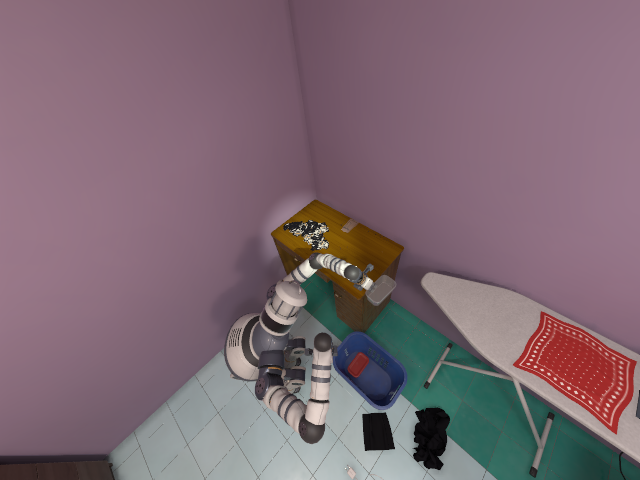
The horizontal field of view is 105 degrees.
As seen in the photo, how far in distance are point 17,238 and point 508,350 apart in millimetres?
1846

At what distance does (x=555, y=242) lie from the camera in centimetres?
93.3

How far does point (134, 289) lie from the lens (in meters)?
1.208

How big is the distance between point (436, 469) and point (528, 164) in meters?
1.682

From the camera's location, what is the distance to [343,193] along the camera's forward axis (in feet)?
5.475

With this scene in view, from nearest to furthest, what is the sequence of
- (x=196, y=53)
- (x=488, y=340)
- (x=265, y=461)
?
(x=196, y=53) → (x=488, y=340) → (x=265, y=461)

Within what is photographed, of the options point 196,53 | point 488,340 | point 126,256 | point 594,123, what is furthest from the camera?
point 126,256

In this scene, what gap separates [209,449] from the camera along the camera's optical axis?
5.166ft

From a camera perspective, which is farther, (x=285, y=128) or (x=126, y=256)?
(x=285, y=128)

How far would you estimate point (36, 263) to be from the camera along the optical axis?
891 millimetres

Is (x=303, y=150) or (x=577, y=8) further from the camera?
(x=303, y=150)

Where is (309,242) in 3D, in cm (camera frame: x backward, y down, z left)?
(-163.9, 1.7, 7.1)

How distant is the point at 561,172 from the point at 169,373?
2.312 metres

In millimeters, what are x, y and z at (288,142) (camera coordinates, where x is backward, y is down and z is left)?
(-1473, -588, 190)

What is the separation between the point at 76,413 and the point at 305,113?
2.071 meters

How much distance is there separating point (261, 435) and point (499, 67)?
2.199 metres

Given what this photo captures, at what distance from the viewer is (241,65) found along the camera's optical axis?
1.079m

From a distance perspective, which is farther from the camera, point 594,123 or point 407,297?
point 407,297

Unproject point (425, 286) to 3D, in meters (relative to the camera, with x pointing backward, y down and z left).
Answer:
(-1.206, 0.230, -0.521)

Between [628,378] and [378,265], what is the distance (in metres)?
1.023

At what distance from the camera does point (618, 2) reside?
1.789 feet

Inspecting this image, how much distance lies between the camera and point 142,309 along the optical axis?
129.1 cm

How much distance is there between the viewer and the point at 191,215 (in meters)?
1.242
